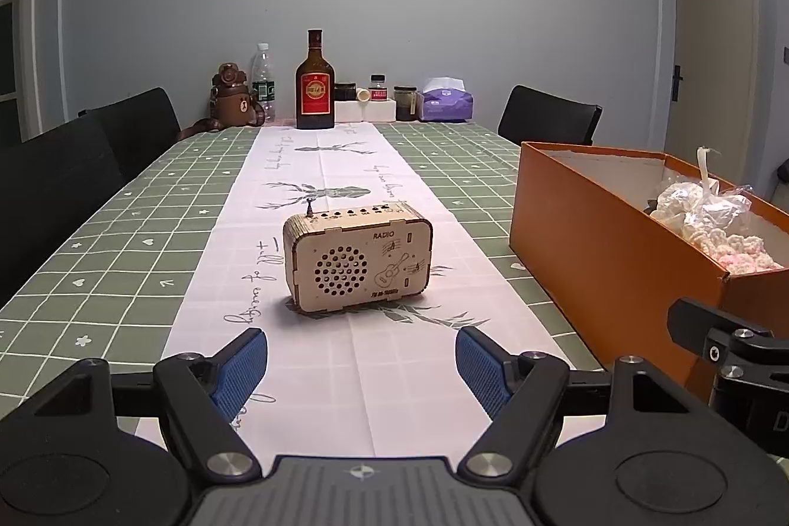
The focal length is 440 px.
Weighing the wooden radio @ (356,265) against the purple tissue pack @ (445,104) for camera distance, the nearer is the wooden radio.
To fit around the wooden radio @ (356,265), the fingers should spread 7.9 cm.
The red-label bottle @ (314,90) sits 105.4 cm from the camera.
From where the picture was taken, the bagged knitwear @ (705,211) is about 32.1 cm away.
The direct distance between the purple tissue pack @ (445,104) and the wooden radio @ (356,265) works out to 95.6 cm.
